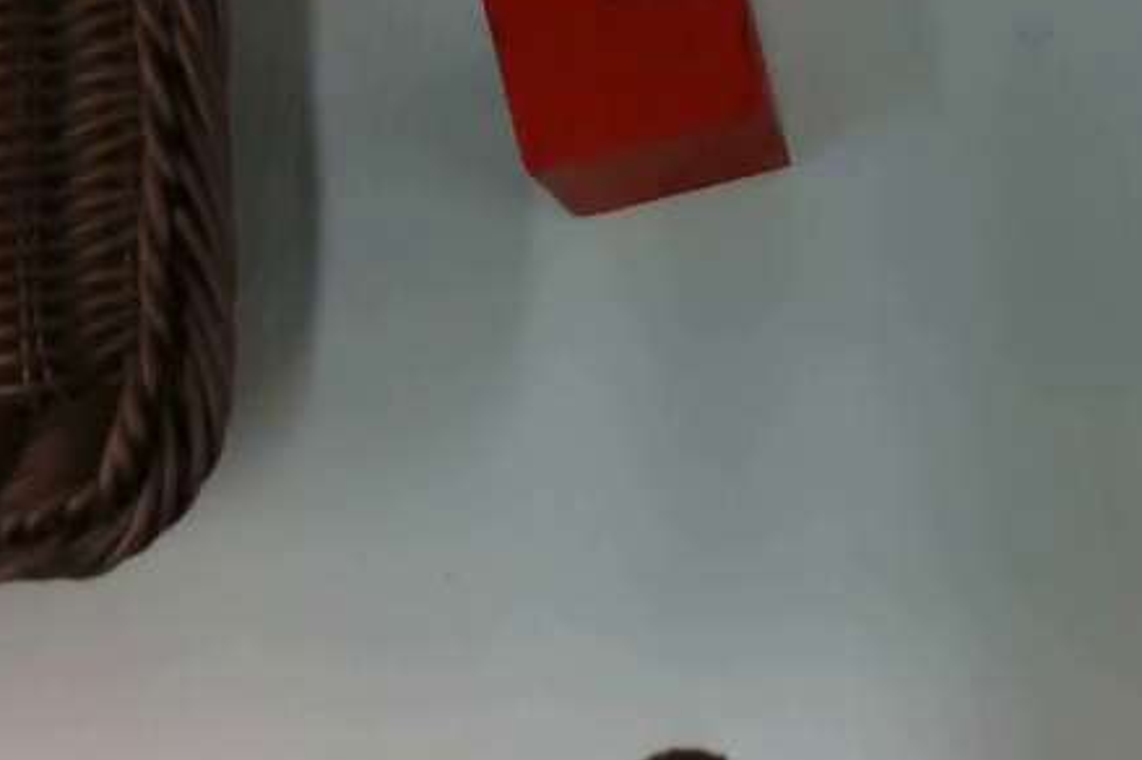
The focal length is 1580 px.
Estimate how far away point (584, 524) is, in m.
0.343
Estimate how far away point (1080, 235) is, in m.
0.341
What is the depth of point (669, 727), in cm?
33.8
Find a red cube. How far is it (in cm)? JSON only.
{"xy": [625, 35], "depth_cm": 30.3}
